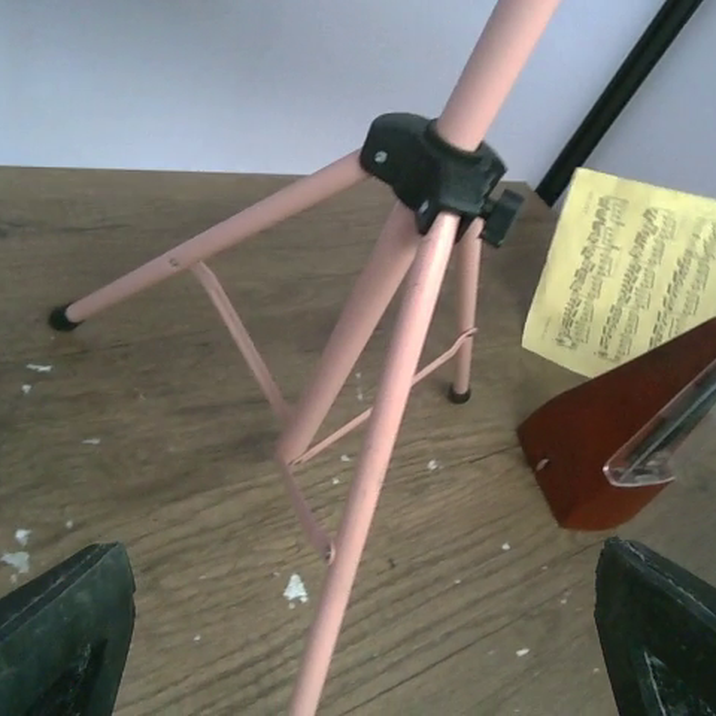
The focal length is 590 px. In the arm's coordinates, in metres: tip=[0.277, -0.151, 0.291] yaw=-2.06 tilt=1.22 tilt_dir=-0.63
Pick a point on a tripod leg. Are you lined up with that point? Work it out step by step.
Tripod leg: at (425, 275)
Where the gripper would land if it went straight down: below the picture
Error right in the picture ~ 0.041 m
Error up in the picture ~ 0.144 m
Picture right, in the arm's axes = (cos(yaw), sin(yaw)) = (cos(-2.06), sin(-2.06)) = (-0.470, -0.883)
Picture up, in the arm's axes = (-sin(yaw), cos(yaw)) = (0.883, -0.470)
Move = error right * picture right + error up * picture up = 0.041 * (-0.470, -0.883) + 0.144 * (0.883, -0.470) = (0.108, -0.104) m
Target = tip + move = (0.277, -0.151) + (0.108, -0.104) = (0.385, -0.255) m
Distance to move = sqrt(0.108**2 + (-0.104)**2) = 0.150 m
Lined up (within 0.02 m)? 0.150 >= 0.02, so no
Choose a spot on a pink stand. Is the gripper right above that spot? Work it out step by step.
Pink stand: at (403, 252)
Where the gripper would land if it went straight down: below the picture
Error right in the picture ~ 0.036 m
Error up in the picture ~ 0.168 m
Picture right, in the arm's axes = (cos(yaw), sin(yaw)) = (cos(-2.06), sin(-2.06)) = (-0.470, -0.883)
Picture up, in the arm's axes = (-sin(yaw), cos(yaw)) = (0.883, -0.470)
Move = error right * picture right + error up * picture up = 0.036 * (-0.470, -0.883) + 0.168 * (0.883, -0.470) = (0.131, -0.111) m
Target = tip + move = (0.277, -0.151) + (0.131, -0.111) = (0.408, -0.262) m
Distance to move = sqrt(0.131**2 + (-0.111)**2) = 0.172 m
Lined up (within 0.02 m)? 0.172 >= 0.02, so no
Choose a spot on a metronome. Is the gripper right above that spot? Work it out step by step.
Metronome: at (604, 443)
Where the gripper would land if it went straight down: below the picture
Error right in the picture ~ 0.279 m
Error up in the picture ~ 0.230 m
Picture right, in the arm's axes = (cos(yaw), sin(yaw)) = (cos(-2.06), sin(-2.06)) = (-0.470, -0.883)
Picture up, in the arm's axes = (-sin(yaw), cos(yaw)) = (0.883, -0.470)
Move = error right * picture right + error up * picture up = 0.279 * (-0.470, -0.883) + 0.230 * (0.883, -0.470) = (0.072, -0.354) m
Target = tip + move = (0.277, -0.151) + (0.072, -0.354) = (0.349, -0.505) m
Distance to move = sqrt(0.072**2 + (-0.354)**2) = 0.361 m
Lined up (within 0.02 m)? 0.361 >= 0.02, so no
